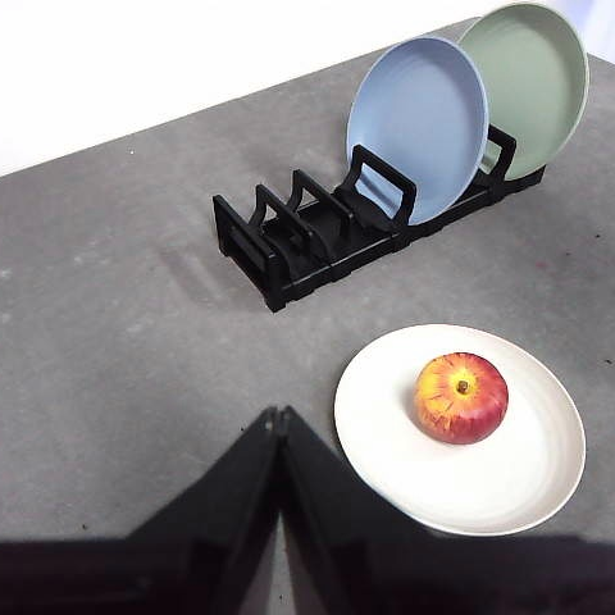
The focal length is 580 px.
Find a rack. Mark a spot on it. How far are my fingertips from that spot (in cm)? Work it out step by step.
Where the fingertips would meet: pixel (278, 425), depth ≈ 13.3 cm
Rack: pixel (296, 250), depth ≈ 64.7 cm
Forward = object depth − fingertip depth = 64.7 − 13.3 = 51.4 cm
Right of the fingertips ≈ 2.0 cm
Down from the fingertips ≈ -9.1 cm
Straight-line distance = √(forward² + right² + down²) = √(51.4² + 2.0² + (-9.1)²) = 52.2 cm
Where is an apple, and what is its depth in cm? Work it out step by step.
Location: (461, 396)
Opposite edges: (414, 398), (508, 398)
Size in pixels = 508 − 414 = 94 px
True size ≈ 7.3 cm
Distance from the camera = focal length × true size ÷ size in pixels = 580 × 7.3 ÷ 94 = 45.0 cm
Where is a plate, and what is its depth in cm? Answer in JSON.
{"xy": [495, 486], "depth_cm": 46.3}
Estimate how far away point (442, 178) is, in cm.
63.0
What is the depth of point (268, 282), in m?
0.58
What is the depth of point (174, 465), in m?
0.49
